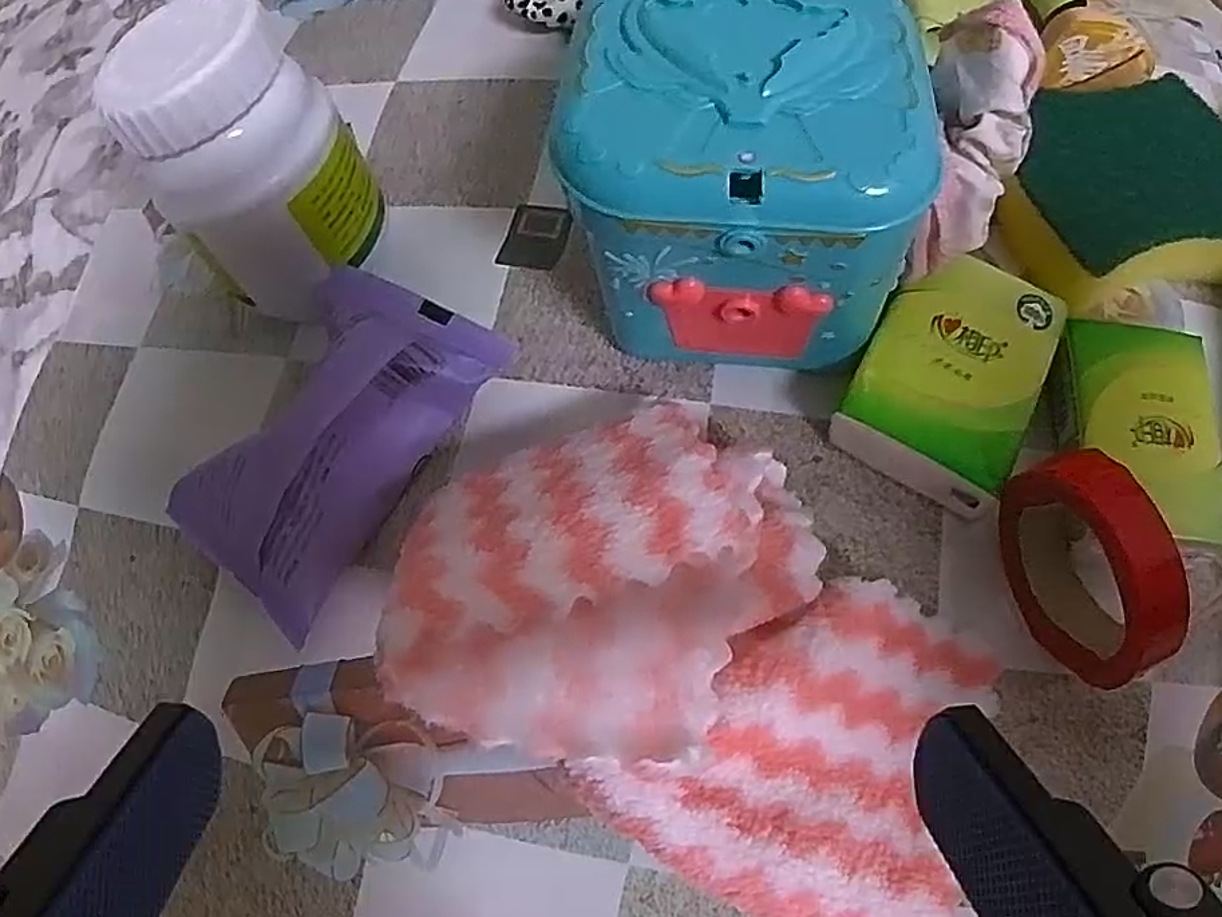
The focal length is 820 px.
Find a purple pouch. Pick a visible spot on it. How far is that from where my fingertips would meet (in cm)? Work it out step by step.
Where the fingertips would meet: pixel (561, 691), depth ≈ 13.1 cm
Purple pouch: pixel (287, 502), depth ≈ 20.1 cm
Forward = object depth - fingertip depth = 20.1 - 13.1 = 7.0 cm
Right of the fingertips ≈ -7.0 cm
Down from the fingertips ≈ -2.8 cm
Distance = sqrt(forward^2 + right^2 + down^2) = sqrt(7.0^2 + (-7.0)^2 + (-2.8)^2) = 10.3 cm
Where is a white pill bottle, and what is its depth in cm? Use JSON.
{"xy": [249, 158], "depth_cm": 19.1}
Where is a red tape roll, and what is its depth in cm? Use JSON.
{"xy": [1090, 483], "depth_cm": 15.1}
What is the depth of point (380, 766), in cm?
20.4
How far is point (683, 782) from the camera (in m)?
0.163
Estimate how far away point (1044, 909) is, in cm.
6.9
